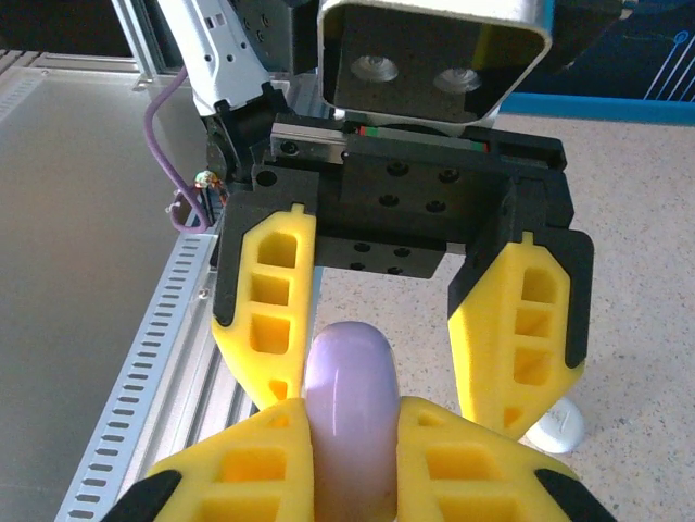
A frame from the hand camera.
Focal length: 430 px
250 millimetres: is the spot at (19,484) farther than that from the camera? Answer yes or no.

yes

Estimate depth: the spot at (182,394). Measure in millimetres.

377 millimetres.

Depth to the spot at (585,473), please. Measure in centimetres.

Its depth is about 34.1 centimetres.

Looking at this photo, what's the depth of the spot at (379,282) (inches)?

The depth is 17.8 inches.

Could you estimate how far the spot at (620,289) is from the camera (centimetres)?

Somewhere near 45.0 centimetres.

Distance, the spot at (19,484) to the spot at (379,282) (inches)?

It comes to 13.9 inches.

